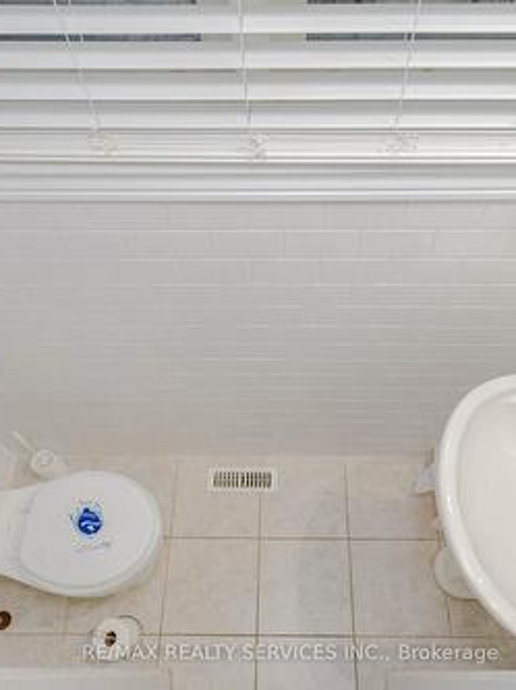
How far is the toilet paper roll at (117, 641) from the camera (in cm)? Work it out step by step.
Opposite edges: (92, 638), (141, 638)
Real size: about 14.1 cm
Size in pixels = 141 - 92 = 49 px
Focal length: about 550 px
Distance = focal length * real size / size in pixels = 550 * 14.1 / 49 = 158.3 cm
